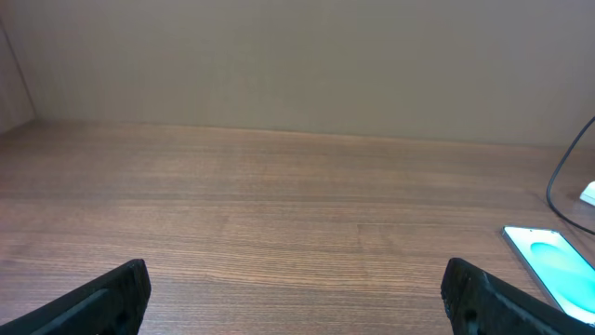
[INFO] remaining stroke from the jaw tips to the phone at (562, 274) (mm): 170
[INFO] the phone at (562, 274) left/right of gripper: right
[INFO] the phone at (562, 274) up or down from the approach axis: down
